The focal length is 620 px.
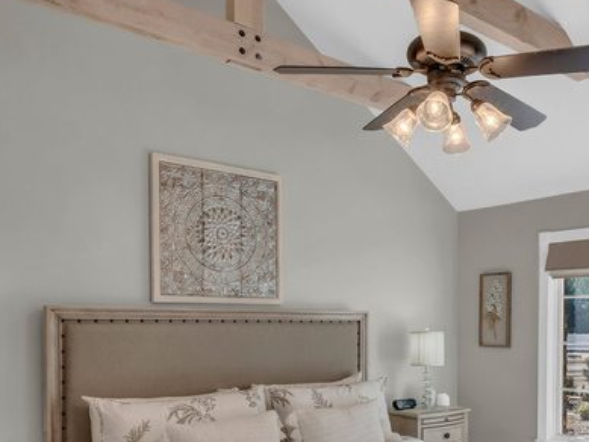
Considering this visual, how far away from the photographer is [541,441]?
4154 mm

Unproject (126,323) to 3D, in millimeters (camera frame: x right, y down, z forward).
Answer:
(-870, 589, 3598)

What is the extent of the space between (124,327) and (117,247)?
447 mm

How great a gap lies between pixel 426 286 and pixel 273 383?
63.2 inches

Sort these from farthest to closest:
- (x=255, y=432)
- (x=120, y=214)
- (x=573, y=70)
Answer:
(x=120, y=214), (x=255, y=432), (x=573, y=70)

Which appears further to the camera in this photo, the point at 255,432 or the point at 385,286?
the point at 385,286

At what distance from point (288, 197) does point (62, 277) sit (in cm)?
145

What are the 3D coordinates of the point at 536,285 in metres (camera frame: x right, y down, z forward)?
(1.83, 0.48, 4.41)

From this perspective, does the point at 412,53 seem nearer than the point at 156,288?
Yes

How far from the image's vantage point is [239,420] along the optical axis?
10.5ft

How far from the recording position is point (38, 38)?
370 centimetres

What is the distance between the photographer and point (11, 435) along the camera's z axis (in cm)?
329

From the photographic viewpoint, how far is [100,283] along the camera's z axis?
11.9ft

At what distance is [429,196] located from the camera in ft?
16.5

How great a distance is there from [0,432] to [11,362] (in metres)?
0.34

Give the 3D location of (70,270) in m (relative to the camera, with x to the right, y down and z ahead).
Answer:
(-1.12, 0.30, 3.58)

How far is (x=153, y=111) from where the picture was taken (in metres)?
3.93

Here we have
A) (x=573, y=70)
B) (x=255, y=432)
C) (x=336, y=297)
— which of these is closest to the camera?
(x=573, y=70)

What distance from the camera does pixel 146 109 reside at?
3.90m

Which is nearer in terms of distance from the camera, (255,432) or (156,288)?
(255,432)

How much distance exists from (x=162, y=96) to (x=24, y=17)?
2.32 feet

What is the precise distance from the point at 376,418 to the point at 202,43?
7.15ft

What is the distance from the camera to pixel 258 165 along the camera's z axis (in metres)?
4.21
